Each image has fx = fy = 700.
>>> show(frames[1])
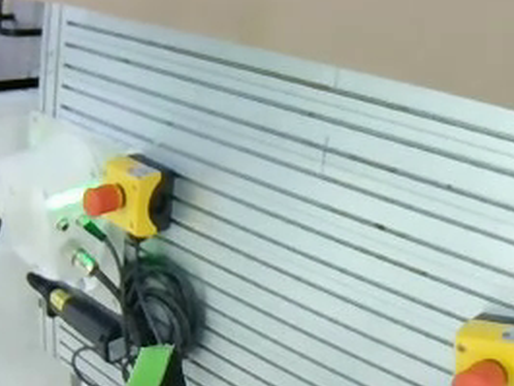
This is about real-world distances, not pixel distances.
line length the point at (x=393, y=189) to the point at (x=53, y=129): 56.6 centimeters.
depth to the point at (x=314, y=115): 70.7 centimeters.
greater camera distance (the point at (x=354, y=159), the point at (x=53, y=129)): The point at (x=53, y=129).
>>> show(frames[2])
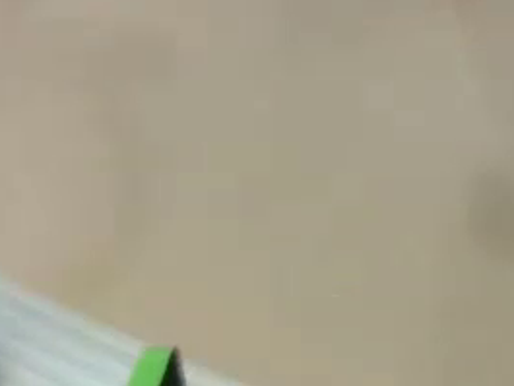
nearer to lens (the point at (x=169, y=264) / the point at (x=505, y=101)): The point at (x=505, y=101).
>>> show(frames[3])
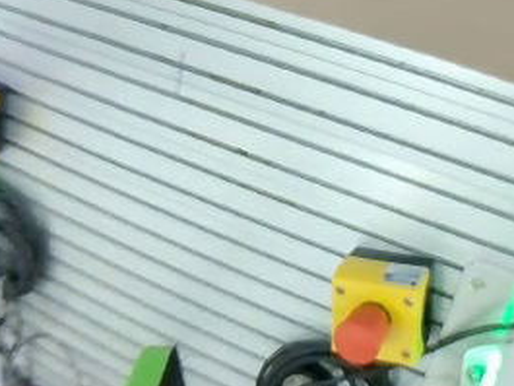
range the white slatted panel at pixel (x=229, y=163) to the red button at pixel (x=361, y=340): 20.9 centimeters.
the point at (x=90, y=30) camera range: 66.1 centimeters.
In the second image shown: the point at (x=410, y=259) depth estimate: 37.9 centimeters.
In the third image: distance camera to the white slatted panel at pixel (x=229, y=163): 64.0 centimeters.
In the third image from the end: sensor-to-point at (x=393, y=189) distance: 66.5 centimeters.
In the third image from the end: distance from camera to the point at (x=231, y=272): 83.4 centimeters.
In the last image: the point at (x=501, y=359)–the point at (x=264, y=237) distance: 24.1 centimeters.
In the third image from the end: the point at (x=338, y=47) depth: 51.2 centimeters.
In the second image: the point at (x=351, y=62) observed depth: 37.2 centimeters.
